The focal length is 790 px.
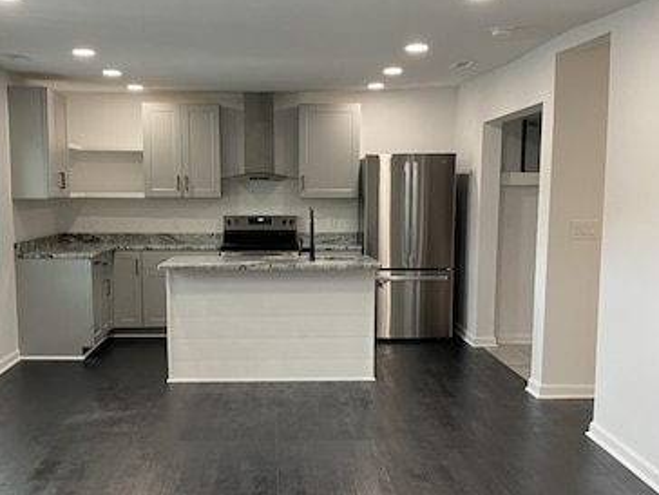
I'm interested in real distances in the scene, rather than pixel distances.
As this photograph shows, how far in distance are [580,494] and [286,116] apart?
5.39 m

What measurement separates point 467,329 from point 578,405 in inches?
93.3

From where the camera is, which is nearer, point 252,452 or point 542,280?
point 252,452

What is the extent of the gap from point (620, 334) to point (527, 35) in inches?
79.2

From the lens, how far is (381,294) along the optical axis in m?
7.68

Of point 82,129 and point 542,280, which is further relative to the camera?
point 82,129

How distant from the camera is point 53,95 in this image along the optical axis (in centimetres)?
699

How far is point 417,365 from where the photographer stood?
6.71m

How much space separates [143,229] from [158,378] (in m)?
2.47

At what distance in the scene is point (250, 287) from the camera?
19.8 ft

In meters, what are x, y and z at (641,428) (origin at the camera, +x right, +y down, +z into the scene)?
(1.62, 0.95, 4.18)

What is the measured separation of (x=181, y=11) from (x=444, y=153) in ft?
14.6

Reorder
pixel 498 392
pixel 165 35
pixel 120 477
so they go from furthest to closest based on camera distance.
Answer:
pixel 498 392 > pixel 165 35 > pixel 120 477

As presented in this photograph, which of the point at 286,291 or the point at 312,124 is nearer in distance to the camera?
the point at 286,291

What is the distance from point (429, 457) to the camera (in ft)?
14.2

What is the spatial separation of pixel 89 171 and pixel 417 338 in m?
3.75

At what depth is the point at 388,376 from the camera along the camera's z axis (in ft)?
20.7

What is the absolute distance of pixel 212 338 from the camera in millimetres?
6045

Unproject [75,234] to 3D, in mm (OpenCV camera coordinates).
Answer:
(-2661, -133, 8135)

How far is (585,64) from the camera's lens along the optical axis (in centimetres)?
544

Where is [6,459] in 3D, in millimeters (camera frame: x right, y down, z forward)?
(-1774, 1160, 4158)

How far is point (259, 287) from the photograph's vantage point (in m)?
6.05

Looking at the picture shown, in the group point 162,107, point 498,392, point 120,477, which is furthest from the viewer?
point 162,107
